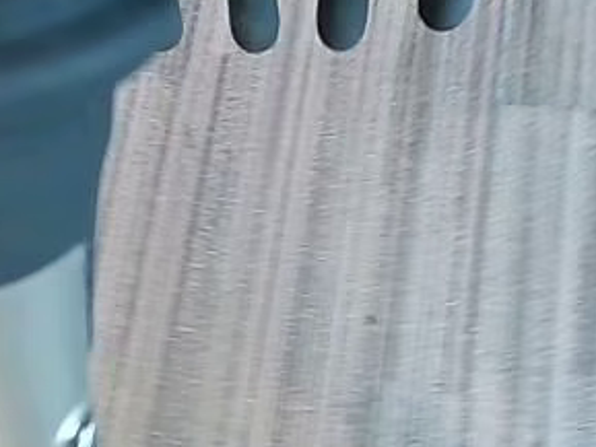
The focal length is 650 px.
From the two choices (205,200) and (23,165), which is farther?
(205,200)

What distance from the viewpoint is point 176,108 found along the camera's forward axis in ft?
2.235

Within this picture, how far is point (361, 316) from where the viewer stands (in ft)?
2.007

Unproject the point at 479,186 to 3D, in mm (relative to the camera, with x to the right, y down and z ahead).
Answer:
(164, -35, 618)

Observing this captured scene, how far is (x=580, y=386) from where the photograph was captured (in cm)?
58.5

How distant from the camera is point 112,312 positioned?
0.650 metres

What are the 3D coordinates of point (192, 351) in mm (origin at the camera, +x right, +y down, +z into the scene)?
(-102, 123, 629)

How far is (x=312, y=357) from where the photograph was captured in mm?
612

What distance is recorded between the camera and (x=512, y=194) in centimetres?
61.4

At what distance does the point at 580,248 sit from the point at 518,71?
6.78 inches

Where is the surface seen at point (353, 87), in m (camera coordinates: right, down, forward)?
(0.055, -0.136, 0.648)

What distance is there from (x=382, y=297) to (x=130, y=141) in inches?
12.13

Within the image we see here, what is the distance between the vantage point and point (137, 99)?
0.690 metres

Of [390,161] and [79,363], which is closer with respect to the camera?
[79,363]

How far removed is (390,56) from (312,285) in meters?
0.238

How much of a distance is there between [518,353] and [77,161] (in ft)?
1.929

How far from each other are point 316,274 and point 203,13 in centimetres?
31.5

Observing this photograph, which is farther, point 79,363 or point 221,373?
point 221,373

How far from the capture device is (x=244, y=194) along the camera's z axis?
0.651 m

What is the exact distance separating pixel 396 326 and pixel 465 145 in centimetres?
18.0

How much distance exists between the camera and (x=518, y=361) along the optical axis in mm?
591
